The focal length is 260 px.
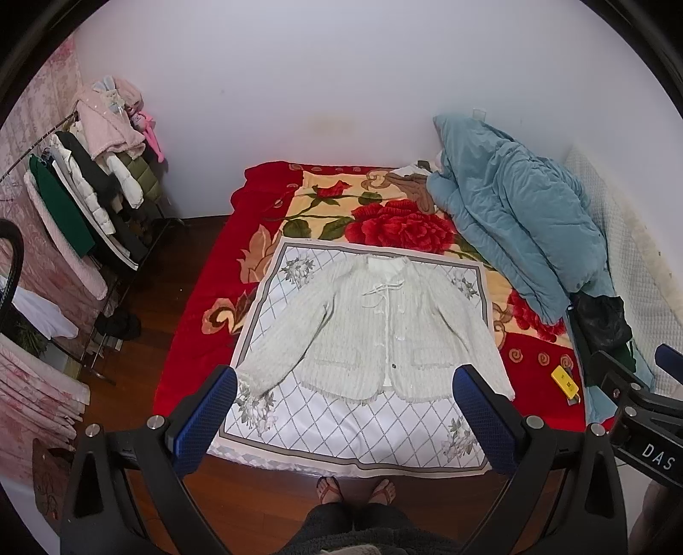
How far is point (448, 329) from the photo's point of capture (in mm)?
772

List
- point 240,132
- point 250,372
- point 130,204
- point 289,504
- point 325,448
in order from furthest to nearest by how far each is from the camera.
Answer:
1. point 240,132
2. point 130,204
3. point 289,504
4. point 250,372
5. point 325,448

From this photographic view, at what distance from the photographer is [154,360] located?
3.829 ft

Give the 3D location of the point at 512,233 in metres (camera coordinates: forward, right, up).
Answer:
(0.838, 0.641, 0.212)

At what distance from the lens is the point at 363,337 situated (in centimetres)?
77.4

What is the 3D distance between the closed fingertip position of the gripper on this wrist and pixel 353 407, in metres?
0.579

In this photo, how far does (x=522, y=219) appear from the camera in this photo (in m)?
0.804

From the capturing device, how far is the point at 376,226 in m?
1.076

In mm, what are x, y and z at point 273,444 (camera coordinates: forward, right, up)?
(589, -185, -412)

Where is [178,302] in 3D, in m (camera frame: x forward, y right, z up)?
(1.382, -1.017, -0.081)

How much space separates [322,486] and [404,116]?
172.9 cm

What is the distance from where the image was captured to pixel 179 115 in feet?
3.575

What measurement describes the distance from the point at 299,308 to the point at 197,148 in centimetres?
131.6

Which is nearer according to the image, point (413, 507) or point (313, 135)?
point (413, 507)

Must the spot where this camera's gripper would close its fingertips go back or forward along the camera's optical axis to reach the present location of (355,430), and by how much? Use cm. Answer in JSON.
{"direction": "forward", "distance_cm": 47.0}

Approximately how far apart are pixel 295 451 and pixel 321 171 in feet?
4.284

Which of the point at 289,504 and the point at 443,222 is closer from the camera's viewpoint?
the point at 289,504

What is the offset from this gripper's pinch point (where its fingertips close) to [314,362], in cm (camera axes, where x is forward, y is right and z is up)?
(59.4, -8.4, -17.4)

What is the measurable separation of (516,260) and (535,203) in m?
0.232

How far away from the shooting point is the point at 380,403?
0.647 meters

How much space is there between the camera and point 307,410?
0.633m

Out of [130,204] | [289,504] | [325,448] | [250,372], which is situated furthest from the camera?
[130,204]

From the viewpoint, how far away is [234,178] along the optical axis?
4.902ft

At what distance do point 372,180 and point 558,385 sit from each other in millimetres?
1253

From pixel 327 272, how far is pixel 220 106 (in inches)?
45.89

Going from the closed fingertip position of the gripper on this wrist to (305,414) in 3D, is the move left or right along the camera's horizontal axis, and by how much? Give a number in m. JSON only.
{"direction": "left", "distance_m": 0.100}

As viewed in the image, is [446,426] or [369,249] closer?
[446,426]
